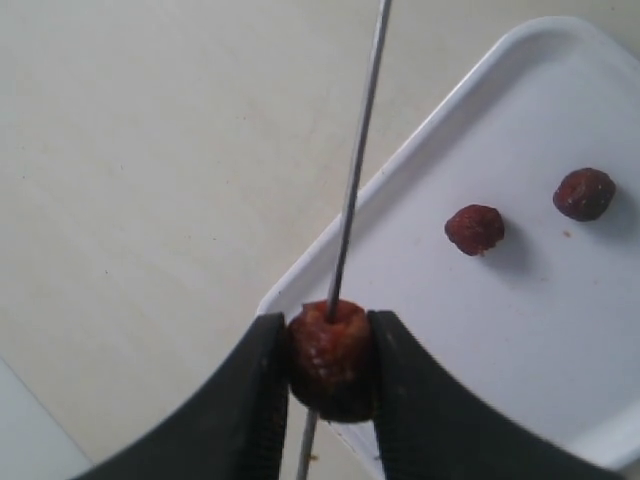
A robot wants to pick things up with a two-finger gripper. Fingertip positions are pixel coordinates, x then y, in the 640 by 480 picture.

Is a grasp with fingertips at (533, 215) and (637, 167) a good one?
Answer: Yes

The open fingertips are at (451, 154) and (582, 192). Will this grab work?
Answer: No

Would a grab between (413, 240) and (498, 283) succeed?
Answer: No

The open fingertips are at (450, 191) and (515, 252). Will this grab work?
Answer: Yes

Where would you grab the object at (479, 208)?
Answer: [[434, 202], [520, 248]]

